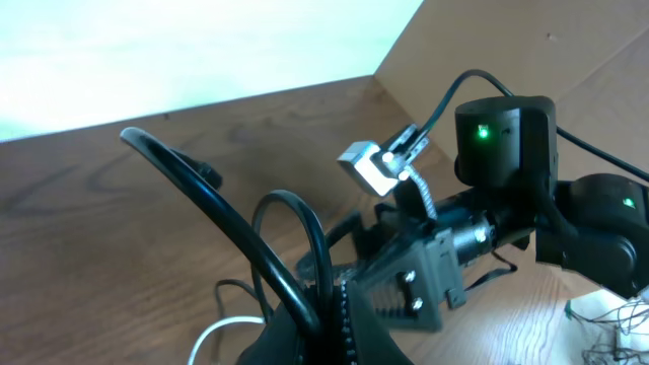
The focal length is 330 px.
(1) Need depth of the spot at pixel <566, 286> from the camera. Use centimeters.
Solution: 84.1 cm
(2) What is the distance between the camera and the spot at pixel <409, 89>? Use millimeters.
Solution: 953 mm
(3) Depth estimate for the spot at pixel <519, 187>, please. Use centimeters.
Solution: 24.3 cm
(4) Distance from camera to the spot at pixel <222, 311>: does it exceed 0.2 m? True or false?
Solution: true
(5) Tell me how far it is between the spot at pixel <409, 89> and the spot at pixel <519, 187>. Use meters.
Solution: 0.766 m
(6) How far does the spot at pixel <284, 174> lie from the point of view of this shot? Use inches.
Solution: 24.9 in
